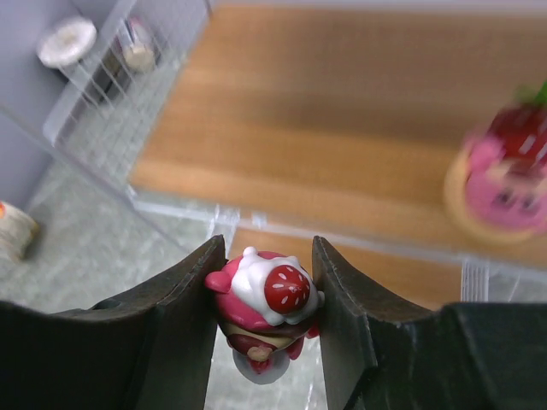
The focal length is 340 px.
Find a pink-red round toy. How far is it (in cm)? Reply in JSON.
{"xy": [268, 299], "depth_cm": 10.7}
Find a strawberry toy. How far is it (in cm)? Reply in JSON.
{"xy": [497, 177], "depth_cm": 15.9}
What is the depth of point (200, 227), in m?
0.488
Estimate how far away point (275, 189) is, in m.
0.214
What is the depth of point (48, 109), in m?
0.581
